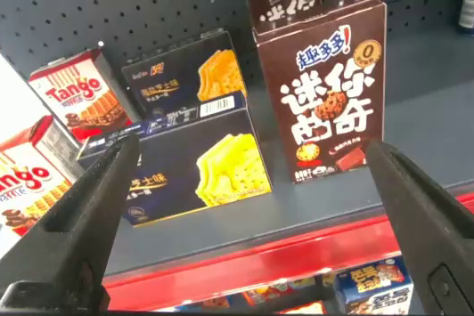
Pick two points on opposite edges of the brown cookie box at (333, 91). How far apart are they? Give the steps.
Real size ≈ 9.3 cm
Endpoints: (268, 91), (383, 91)
Size in the image = 383 - 268 = 115 px
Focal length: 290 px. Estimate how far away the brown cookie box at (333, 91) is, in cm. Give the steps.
Depth = focal length × real size / size in the image = 290 × 9.3 / 115 = 23.5 cm
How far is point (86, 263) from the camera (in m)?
0.077
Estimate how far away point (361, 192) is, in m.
0.267
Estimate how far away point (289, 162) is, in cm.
27.9
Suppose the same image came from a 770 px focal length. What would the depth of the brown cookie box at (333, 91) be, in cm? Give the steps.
Depth = focal length × real size / size in the image = 770 × 9.3 / 115 = 62.3 cm
